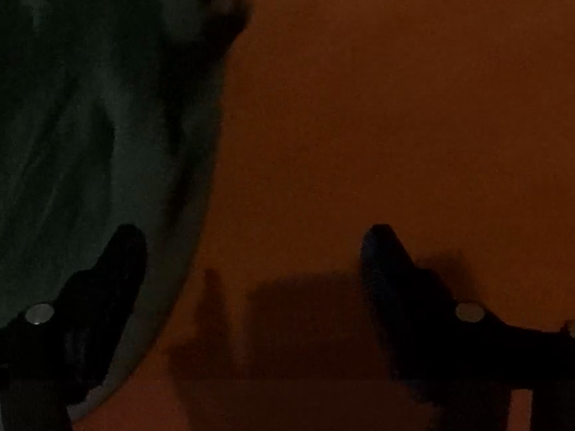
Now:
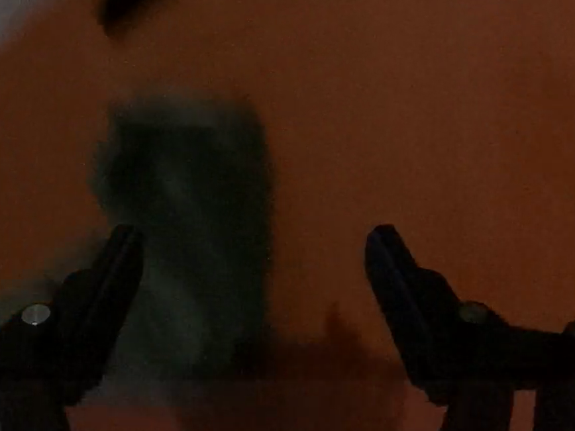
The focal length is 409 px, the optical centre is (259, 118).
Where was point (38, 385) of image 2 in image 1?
on the gripper
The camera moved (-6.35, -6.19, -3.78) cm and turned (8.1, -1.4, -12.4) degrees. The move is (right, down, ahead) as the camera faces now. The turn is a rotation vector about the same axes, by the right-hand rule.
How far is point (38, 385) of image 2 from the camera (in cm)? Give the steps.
In image 1: it moves with the camera, so can't triangulate
Estimated depth: about 5.6 cm
